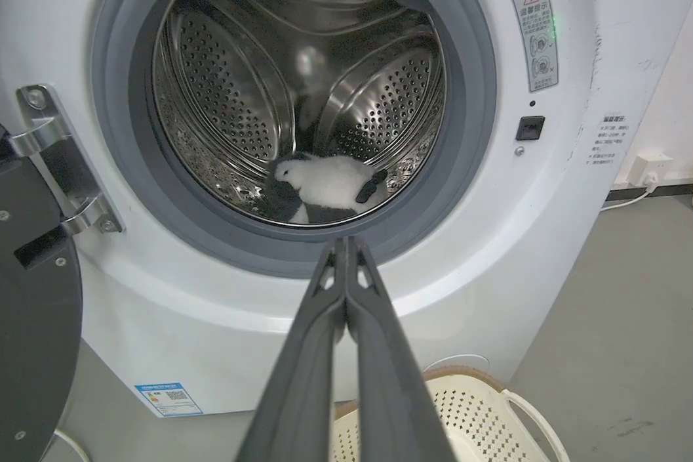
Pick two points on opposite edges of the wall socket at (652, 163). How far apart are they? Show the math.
Physical size ≈ 11.9 cm
Opposite edges: (641, 186), (659, 150)
Size in pixels = √((659 − 641)² + (186 − 150)²) = 40 px
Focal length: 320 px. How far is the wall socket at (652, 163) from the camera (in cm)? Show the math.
Depth = focal length × physical size / size in pixels = 320 × 11.9 / 40 = 95.2 cm
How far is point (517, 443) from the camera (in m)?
0.41
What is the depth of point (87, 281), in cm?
33.4
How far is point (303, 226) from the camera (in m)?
0.44
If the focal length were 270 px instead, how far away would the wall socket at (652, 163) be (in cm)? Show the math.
Depth = focal length × physical size / size in pixels = 270 × 11.9 / 40 = 80.3 cm
